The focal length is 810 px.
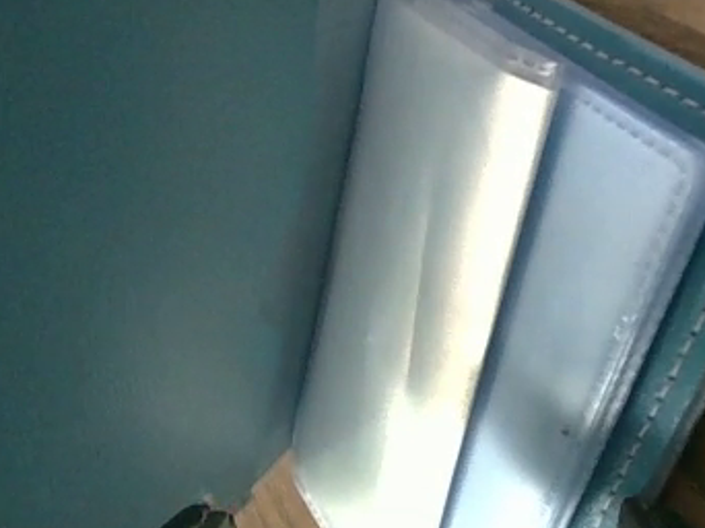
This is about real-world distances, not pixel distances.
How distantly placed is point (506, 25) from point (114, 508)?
0.09m

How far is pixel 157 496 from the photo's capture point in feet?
0.42

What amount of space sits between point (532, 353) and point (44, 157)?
0.06 m

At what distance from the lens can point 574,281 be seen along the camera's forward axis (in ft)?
0.30

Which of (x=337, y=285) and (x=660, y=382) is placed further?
(x=337, y=285)

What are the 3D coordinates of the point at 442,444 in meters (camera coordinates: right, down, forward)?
(0.013, 0.026, 0.117)

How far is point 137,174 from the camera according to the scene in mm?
98

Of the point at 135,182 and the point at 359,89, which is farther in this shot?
the point at 359,89

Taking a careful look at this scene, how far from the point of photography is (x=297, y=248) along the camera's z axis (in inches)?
5.21

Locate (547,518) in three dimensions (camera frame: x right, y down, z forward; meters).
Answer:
(0.025, 0.032, 0.101)

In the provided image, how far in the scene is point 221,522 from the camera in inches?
3.67

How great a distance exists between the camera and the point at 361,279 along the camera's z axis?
13.1 centimetres

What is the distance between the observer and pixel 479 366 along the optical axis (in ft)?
0.35

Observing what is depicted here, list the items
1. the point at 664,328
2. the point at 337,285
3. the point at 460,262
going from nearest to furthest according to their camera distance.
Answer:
the point at 664,328 → the point at 460,262 → the point at 337,285

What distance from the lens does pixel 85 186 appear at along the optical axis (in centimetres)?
9.3

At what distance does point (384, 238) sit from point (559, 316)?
0.121 ft

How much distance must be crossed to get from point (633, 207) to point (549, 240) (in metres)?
0.01

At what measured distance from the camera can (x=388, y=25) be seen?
117 millimetres

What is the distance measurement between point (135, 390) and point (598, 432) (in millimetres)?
62

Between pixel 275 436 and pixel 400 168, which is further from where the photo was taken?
pixel 275 436

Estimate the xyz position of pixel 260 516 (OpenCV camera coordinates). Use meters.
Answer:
(-0.026, 0.072, 0.232)

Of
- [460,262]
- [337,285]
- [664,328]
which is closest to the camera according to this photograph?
[664,328]

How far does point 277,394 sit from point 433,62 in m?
0.07
